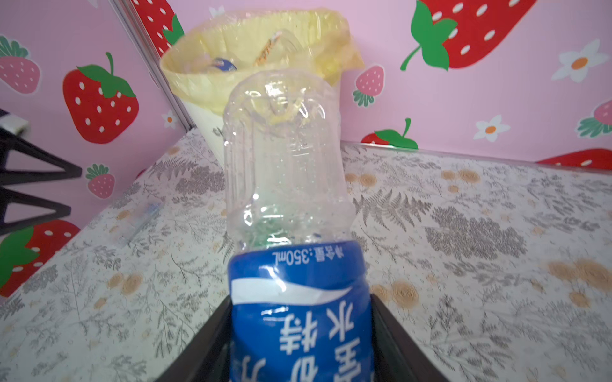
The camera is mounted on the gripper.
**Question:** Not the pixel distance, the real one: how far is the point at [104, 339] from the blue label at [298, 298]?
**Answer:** The distance of the point at [104, 339] from the blue label at [298, 298] is about 48.1 cm.

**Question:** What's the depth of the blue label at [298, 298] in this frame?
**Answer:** The camera is separated from the blue label at [298, 298] by 6.7 cm.

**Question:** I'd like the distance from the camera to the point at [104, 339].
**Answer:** From the viewpoint of this photo, the point at [104, 339] is 35.5 cm away.

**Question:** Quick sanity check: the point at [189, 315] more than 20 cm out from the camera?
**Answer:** Yes

